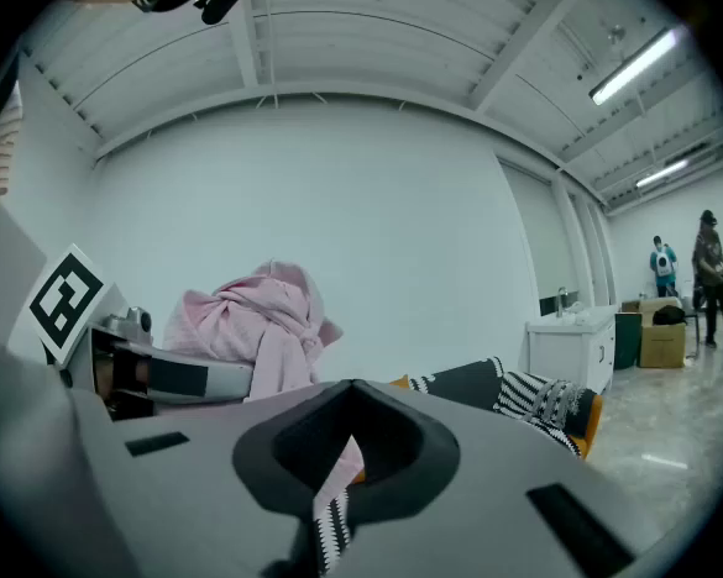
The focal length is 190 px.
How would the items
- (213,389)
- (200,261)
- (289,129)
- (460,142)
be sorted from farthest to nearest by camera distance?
(460,142)
(289,129)
(200,261)
(213,389)

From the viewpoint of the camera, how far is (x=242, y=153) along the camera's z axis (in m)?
0.921

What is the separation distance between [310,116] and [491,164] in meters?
1.497

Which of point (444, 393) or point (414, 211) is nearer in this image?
point (444, 393)

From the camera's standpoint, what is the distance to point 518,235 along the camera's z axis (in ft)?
3.843

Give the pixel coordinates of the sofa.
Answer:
(522, 395)

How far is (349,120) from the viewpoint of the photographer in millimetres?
1068

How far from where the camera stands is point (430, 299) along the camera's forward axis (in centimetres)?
99.8

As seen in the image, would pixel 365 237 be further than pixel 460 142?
No

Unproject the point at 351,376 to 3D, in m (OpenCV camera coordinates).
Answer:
(-0.049, 0.437, 0.884)

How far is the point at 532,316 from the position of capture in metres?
1.109

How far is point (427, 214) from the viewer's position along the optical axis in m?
1.059

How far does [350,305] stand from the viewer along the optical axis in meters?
0.926

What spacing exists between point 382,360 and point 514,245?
4.161 ft

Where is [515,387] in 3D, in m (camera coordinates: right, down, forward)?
(0.893, 0.570, 0.827)

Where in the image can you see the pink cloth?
(255, 321)

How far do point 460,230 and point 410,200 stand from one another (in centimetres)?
37.0

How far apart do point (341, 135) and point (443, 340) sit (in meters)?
1.450

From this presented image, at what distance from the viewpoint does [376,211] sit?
100.8 cm
